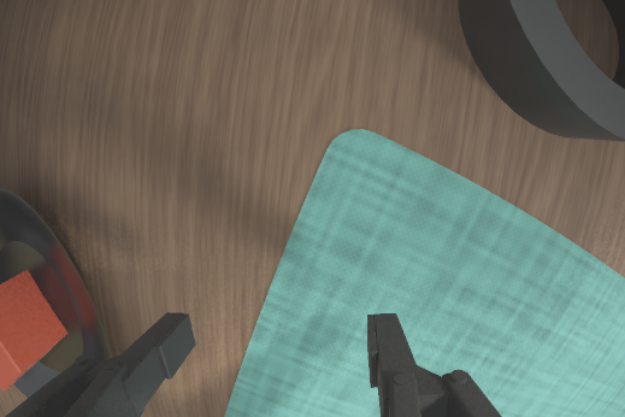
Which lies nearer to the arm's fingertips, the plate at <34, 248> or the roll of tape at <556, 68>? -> roll of tape
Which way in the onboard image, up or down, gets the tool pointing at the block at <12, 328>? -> down
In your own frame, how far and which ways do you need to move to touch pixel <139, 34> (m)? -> left by 0.07, up by 0.13 and forward by 0.03
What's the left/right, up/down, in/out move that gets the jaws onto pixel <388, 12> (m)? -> right by 0.05, up by 0.13 and forward by 0.03
